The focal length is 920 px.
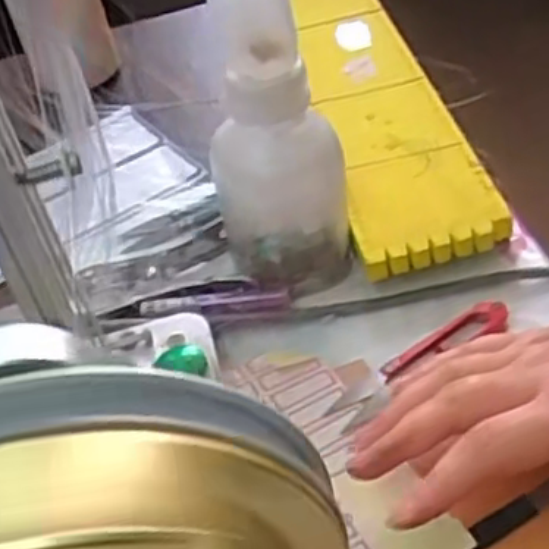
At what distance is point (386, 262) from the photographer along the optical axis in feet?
1.534

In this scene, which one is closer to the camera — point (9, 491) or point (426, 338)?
point (9, 491)

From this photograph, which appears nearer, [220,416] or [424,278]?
[220,416]

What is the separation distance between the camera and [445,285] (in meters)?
0.472

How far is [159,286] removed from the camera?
0.492 m

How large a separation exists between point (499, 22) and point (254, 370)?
1.962 m

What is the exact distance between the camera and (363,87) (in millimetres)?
583

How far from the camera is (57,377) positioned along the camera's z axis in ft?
0.602

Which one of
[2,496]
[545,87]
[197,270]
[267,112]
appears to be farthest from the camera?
[545,87]

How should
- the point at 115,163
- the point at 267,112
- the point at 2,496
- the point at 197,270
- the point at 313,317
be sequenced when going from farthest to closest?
the point at 115,163 > the point at 197,270 > the point at 313,317 > the point at 267,112 > the point at 2,496

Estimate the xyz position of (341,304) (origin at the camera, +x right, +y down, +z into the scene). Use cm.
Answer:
(3.5, 1.6, 47.8)

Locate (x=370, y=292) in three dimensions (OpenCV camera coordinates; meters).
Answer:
(0.050, 0.009, 0.478)

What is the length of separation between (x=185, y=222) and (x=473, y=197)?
0.561 ft

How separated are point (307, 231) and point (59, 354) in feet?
0.926

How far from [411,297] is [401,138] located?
4.49 inches

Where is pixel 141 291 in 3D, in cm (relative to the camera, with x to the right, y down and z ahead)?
(-7.0, 0.9, 49.0)

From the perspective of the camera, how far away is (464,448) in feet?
1.124

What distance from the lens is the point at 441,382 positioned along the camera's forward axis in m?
0.378

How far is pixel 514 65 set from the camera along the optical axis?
2306mm

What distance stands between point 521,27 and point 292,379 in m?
1.996

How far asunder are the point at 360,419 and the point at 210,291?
109 millimetres

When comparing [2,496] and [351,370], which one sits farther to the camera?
[351,370]

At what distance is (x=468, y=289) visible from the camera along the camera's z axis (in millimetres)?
470
